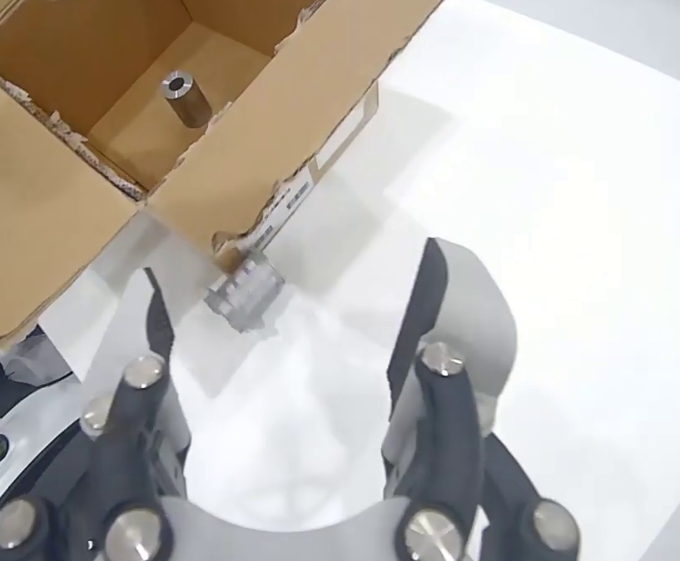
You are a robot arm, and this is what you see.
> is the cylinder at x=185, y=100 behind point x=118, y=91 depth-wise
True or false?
false
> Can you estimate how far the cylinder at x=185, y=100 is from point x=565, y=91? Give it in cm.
Somewhere around 38.8 centimeters.
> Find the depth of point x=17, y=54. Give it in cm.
Close to 35.5 centimeters.
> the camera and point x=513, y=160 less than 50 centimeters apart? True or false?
true
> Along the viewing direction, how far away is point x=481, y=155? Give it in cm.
38.7 centimeters from the camera.
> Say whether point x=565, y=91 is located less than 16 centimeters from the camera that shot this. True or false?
false
